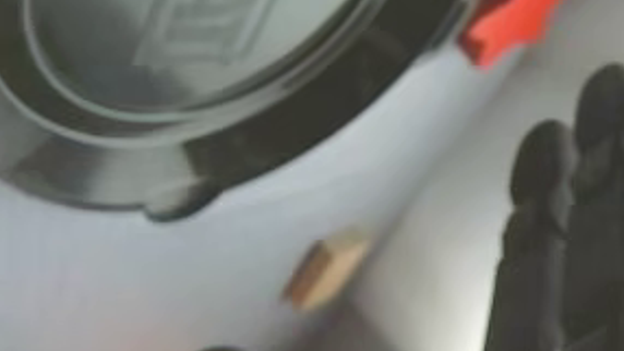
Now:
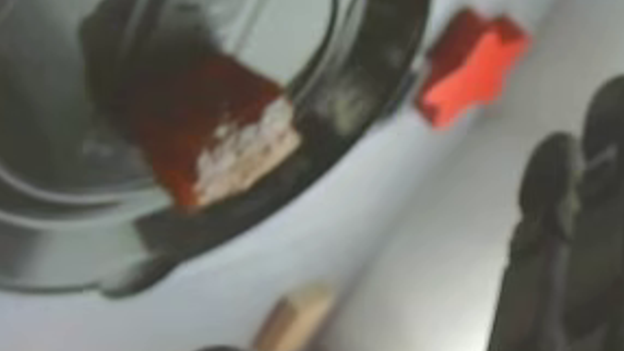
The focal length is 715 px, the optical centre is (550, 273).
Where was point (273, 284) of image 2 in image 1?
[311, 224]
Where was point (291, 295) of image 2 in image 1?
[326, 239]
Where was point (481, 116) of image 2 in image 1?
[522, 59]
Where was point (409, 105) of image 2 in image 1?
[454, 40]
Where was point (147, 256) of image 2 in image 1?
[192, 180]
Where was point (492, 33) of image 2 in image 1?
out of view
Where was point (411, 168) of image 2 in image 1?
[450, 112]
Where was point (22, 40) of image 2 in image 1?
out of view
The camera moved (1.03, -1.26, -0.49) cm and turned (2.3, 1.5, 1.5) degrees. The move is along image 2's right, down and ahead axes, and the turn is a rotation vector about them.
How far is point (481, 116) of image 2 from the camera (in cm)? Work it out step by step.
In image 1: (522, 59)
Lens distortion: small
Corrected for the turn = (522, 59) rotated by (-2.3, -1.5, -1.5) degrees = (498, 91)
Disparity in y = 91 - 116 = -25 px
Pixels from centre = 91 - 273 = -182 px
Depth = (focal length × move down - pixels from centre × move ahead) / disparity = (715 × (-1.26) - (-182) × (-0.49)) / (-25) = (-900.9 - 89.18) / (-25) = -990.08 / (-25) = 39.6 cm
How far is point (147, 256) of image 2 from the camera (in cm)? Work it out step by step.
In image 1: (192, 180)
Lens distortion: small
Corrected for the turn = (192, 180) rotated by (-2.3, -1.5, -1.5) degrees = (168, 218)
Disparity in y = 218 - 256 = -38 px
Pixels from centre = 218 - 273 = -55 px
Depth = (focal length × move down - pixels from centre × move ahead) / disparity = (715 × (-1.26) - (-55) × (-0.49)) / (-38) = (-900.9 - 26.95) / (-38) = -927.85 / (-38) = 24.4 cm
